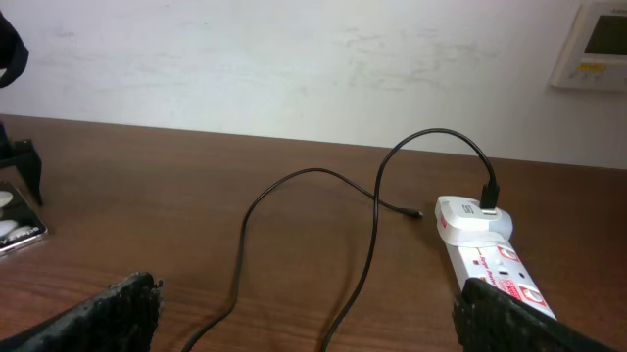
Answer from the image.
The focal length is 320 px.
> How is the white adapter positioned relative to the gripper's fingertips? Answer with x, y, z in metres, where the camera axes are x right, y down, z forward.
(0.172, 0.022, 0.235)
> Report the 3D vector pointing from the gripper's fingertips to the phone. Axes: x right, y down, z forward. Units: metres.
(-0.330, 0.026, 0.266)
